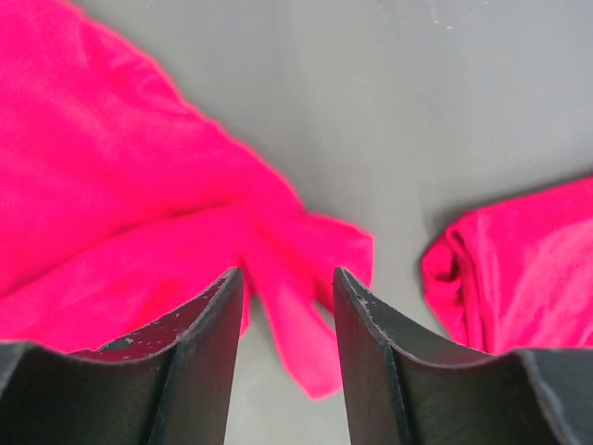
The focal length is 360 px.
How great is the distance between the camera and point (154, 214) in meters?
0.238

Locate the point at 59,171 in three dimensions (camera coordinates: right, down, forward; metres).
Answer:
(-0.145, -0.033, 0.220)

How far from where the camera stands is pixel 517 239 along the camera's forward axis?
279 mm

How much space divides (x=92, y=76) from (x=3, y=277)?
0.437ft

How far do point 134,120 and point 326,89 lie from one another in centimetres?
13.6

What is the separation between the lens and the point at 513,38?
0.307 metres

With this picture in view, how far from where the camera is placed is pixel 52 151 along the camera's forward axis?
0.218 metres

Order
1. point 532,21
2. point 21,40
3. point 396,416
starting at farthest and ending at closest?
point 532,21 → point 21,40 → point 396,416

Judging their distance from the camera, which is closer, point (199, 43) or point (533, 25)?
point (199, 43)

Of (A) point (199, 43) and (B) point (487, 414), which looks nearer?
(B) point (487, 414)

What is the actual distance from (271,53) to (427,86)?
0.127 metres

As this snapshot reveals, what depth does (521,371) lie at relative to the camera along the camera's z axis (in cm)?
3.3

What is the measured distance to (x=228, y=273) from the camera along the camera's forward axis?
132 mm

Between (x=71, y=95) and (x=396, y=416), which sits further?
(x=71, y=95)

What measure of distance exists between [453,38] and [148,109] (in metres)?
0.245

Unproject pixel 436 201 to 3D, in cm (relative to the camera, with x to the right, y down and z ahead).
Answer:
(11.4, -1.9, 29.4)

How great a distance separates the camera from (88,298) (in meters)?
0.214

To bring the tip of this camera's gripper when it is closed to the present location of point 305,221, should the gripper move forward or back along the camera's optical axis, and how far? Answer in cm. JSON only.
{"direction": "forward", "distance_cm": 9.6}

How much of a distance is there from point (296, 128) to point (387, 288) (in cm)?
14.2

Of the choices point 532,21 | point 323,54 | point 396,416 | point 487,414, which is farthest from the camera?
point 532,21

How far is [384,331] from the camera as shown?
8.3cm

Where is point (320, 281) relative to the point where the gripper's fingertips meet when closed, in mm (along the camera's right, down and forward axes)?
(20, 18, 100)

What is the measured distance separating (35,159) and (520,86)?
37.1 cm

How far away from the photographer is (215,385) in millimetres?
92

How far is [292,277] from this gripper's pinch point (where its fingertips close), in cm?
8.5

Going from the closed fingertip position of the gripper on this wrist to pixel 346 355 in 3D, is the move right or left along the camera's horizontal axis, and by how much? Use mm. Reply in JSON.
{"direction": "right", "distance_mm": 19}

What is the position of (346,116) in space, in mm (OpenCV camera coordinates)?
(38, -82, 274)
